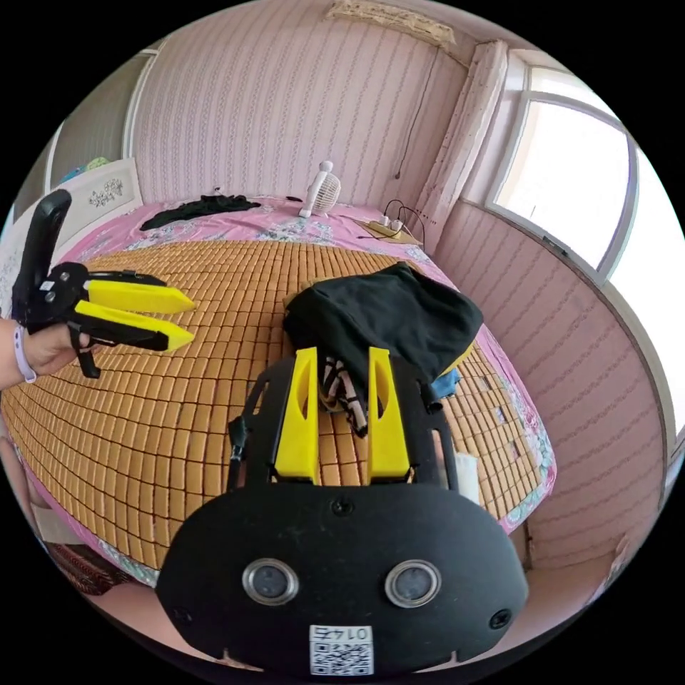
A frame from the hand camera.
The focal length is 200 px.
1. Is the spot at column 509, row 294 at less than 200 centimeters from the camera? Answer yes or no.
yes
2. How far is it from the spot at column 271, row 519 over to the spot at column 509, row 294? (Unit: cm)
Somewhere around 151.6 centimeters.
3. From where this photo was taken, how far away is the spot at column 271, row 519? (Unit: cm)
Roughly 4.0 centimeters from the viewpoint.
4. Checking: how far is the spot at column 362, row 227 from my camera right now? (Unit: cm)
Close to 108.2 centimeters.
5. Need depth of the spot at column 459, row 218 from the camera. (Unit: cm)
About 133.9 centimeters from the camera.
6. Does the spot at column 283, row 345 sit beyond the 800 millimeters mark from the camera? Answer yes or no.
no
